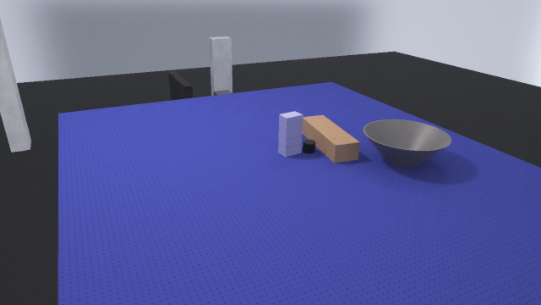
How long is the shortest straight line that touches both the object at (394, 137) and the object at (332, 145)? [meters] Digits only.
0.018
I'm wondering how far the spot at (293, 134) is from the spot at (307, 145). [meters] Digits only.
0.042
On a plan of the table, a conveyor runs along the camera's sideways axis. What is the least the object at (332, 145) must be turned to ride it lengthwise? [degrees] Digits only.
72
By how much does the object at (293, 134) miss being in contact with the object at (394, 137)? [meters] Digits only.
0.124
